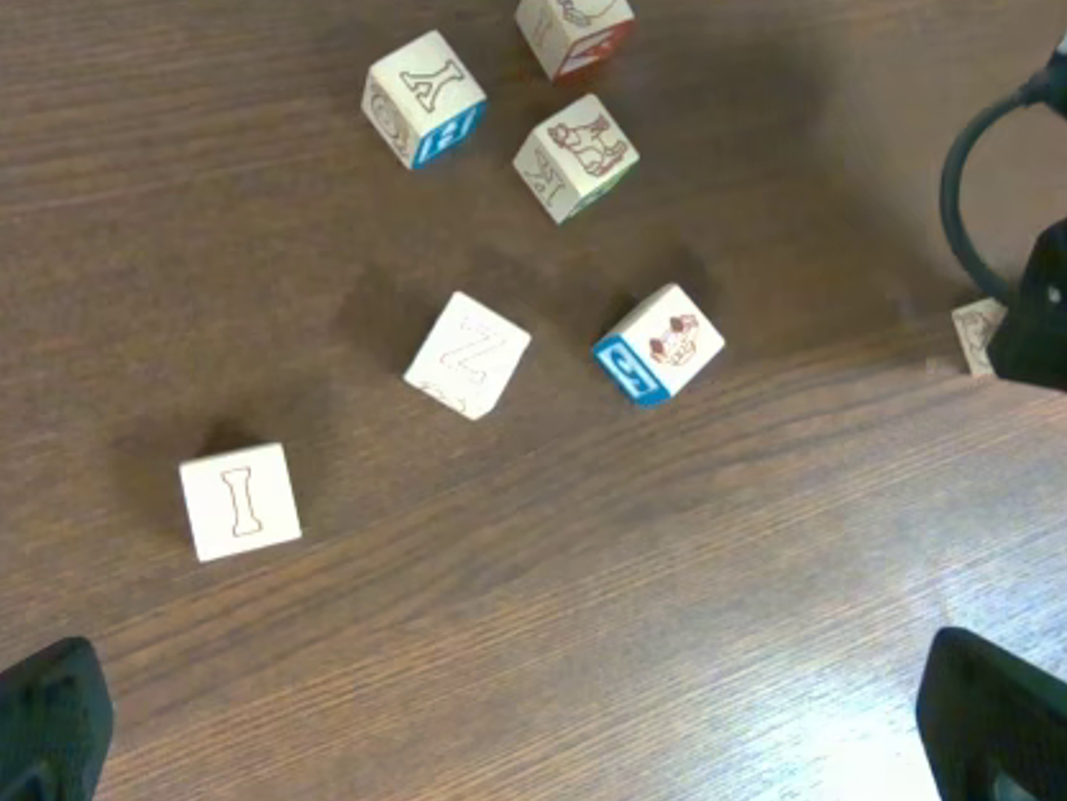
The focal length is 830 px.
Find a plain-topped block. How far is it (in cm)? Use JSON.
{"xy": [236, 484], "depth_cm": 25.0}
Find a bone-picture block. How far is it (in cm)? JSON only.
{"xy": [576, 21], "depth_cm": 30.9}
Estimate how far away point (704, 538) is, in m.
0.318
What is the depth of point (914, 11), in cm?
39.3
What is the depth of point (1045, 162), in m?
0.398
